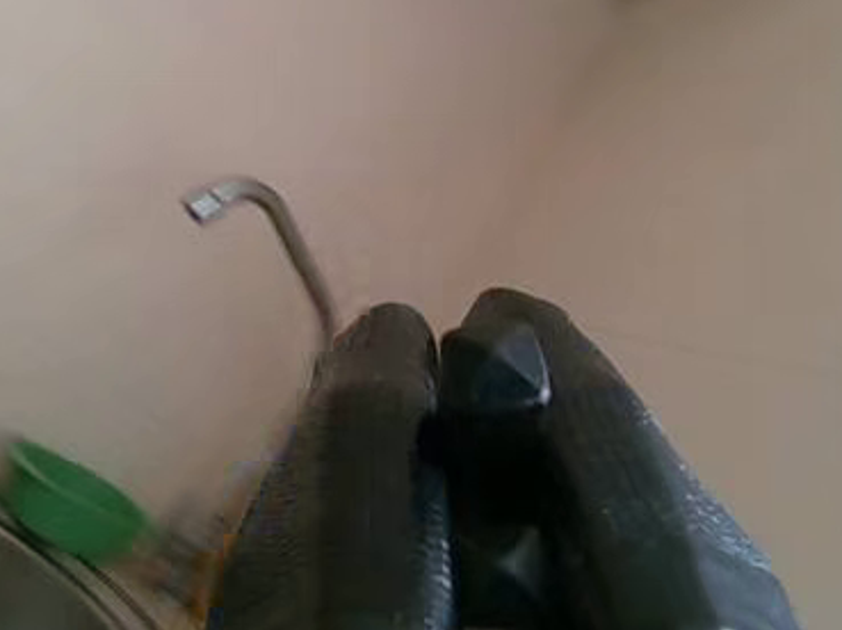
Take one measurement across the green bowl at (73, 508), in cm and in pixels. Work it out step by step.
Actual size ≈ 11.2 cm
Opposite edges: (12, 477), (136, 540)
Size in the image = √((136 − 12)² + (540 − 477)²) = 139 px
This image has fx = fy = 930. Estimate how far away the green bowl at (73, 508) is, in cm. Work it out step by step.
Distance from the camera = focal length × actual size ÷ size in the image = 930 × 11.2 ÷ 139 = 74.9 cm
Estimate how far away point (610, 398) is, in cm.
7.0
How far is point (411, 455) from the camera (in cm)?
6.6
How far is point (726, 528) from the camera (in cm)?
6.4
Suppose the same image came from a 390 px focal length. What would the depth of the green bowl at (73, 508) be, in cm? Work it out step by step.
Distance from the camera = focal length × actual size ÷ size in the image = 390 × 11.2 ÷ 139 = 31.4 cm
